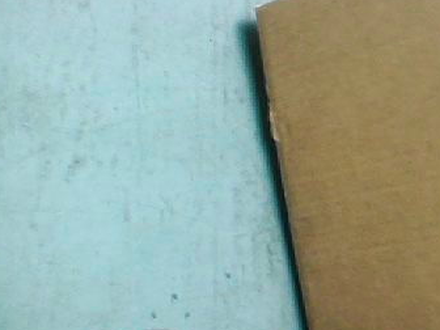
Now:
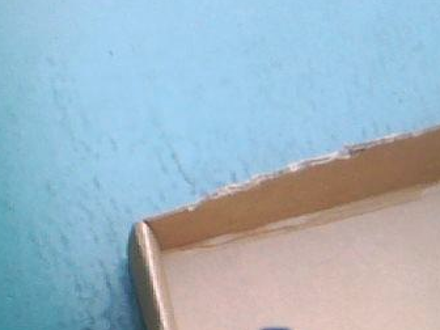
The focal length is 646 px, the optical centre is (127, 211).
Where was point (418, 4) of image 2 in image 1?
out of view
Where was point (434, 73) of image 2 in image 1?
out of view
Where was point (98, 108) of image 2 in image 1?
out of view
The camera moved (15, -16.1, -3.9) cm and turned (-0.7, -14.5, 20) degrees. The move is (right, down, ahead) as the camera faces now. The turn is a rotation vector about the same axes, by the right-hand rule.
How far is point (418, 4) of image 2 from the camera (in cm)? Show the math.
Match in image 1: out of view, so can't triangulate
Estimated depth ≈ 37.4 cm
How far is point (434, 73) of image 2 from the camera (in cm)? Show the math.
Match in image 1: out of view, so can't triangulate
Estimated depth ≈ 36.5 cm
